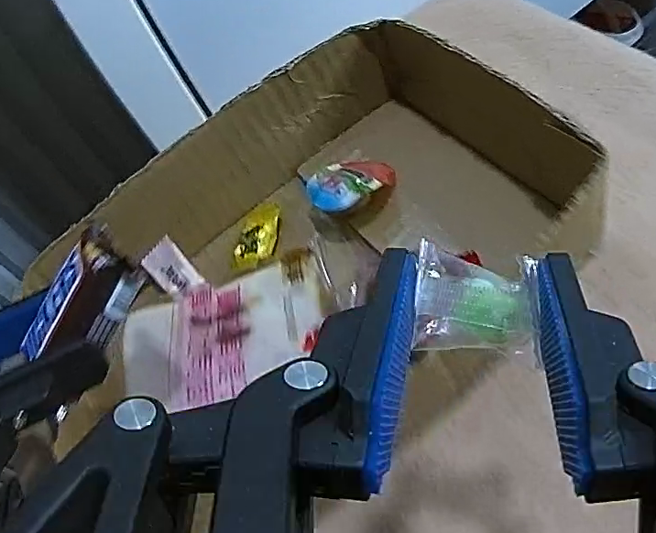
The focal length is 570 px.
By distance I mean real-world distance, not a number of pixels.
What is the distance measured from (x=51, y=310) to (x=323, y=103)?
0.19 meters

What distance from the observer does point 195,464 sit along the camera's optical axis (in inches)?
3.10

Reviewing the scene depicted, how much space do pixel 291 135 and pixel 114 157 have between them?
22.9cm

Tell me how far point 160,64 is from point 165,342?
0.16 m

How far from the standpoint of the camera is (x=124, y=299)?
181 millimetres

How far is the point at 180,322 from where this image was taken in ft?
0.84

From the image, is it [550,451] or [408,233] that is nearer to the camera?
[550,451]

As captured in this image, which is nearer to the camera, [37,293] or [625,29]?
[37,293]

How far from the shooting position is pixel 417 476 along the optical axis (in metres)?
0.22

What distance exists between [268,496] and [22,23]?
16.01 inches

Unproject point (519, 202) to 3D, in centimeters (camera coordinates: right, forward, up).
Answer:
(9.4, 26.4, 3.0)

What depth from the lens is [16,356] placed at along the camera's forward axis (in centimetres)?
18.6

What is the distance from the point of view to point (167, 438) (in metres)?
0.08

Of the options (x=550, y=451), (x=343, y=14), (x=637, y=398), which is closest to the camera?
(x=637, y=398)

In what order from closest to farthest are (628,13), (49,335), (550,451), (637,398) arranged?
1. (637,398)
2. (49,335)
3. (550,451)
4. (628,13)

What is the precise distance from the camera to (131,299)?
0.598ft

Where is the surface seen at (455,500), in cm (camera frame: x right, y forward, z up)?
(4.5, 21.4, -9.8)

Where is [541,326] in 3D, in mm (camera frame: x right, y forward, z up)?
(41, 105, -13)

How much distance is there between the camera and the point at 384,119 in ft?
1.05

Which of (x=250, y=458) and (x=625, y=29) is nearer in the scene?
(x=250, y=458)

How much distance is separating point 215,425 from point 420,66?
248 millimetres

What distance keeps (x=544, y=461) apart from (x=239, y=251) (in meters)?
0.18

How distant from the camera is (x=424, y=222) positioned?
10.95 inches
